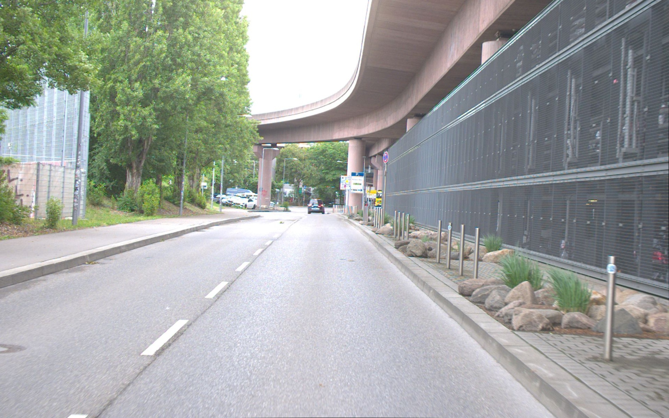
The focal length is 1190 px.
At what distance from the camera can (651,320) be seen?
43.7ft

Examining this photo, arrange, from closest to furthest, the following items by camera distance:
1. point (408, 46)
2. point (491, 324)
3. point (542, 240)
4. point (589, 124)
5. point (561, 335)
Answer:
1. point (561, 335)
2. point (491, 324)
3. point (589, 124)
4. point (542, 240)
5. point (408, 46)

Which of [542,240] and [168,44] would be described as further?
[168,44]

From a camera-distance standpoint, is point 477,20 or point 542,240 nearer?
point 542,240

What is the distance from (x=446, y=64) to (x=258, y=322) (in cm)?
5503

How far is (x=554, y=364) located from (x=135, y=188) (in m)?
63.9

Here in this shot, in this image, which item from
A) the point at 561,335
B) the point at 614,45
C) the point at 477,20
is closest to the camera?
the point at 561,335

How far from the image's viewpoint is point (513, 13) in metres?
40.3

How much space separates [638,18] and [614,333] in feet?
29.8

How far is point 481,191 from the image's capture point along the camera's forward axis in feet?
136

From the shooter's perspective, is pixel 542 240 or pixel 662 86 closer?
pixel 662 86

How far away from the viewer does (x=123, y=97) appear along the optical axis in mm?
63464

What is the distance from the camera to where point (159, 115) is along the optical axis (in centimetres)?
6101

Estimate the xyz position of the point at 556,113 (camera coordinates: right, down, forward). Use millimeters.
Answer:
(5133, -2076, 27313)

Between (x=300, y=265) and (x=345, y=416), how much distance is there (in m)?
17.4

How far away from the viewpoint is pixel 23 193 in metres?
37.7

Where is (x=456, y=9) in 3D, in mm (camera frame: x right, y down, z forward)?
(5704, -8912, 54936)

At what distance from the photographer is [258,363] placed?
35.8ft

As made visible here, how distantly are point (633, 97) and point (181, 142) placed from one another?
5032 centimetres

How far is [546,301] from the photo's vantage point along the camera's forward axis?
14.6 m

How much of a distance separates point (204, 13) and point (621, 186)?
4461cm

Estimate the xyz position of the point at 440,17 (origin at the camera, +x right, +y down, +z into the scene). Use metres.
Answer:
(5.26, -9.05, 58.03)

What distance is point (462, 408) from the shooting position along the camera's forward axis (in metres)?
8.84
